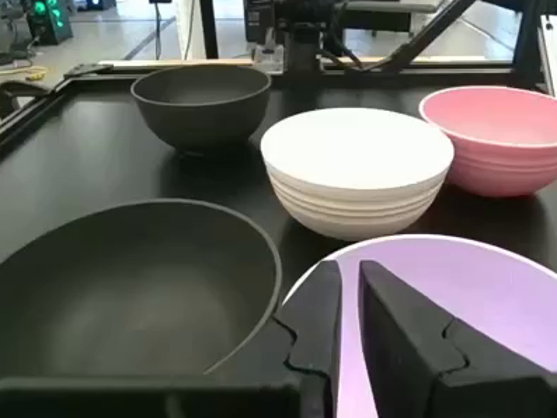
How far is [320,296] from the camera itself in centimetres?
8.4

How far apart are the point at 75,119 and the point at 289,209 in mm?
414

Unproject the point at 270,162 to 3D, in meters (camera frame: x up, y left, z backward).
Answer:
(0.035, 0.006, -0.337)

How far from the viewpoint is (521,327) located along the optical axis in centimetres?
24.4

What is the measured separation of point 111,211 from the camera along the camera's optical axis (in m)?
0.289

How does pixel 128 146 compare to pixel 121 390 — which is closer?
pixel 121 390

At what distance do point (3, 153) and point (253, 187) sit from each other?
0.311 metres

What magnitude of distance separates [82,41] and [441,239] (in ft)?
15.579

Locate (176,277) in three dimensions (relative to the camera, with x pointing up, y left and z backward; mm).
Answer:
(-45, 67, -307)

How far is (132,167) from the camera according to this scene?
0.504 meters

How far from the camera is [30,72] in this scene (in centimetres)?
359.6

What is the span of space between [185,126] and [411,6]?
737mm

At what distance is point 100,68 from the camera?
30.43 inches

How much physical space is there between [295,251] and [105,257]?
14.5 centimetres

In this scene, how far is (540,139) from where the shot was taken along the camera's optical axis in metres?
0.436

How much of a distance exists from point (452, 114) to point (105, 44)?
4.330m

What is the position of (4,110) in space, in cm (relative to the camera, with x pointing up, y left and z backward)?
(14.0, 38.5, -66.0)

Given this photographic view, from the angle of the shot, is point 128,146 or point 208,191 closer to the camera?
point 208,191

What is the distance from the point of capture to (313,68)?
28.26 inches

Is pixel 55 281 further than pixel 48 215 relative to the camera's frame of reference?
No

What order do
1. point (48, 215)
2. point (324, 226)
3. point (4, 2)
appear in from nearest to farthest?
point (324, 226)
point (48, 215)
point (4, 2)

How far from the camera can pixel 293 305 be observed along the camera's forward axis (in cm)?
8.0

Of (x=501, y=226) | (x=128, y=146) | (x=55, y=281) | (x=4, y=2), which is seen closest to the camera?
(x=55, y=281)
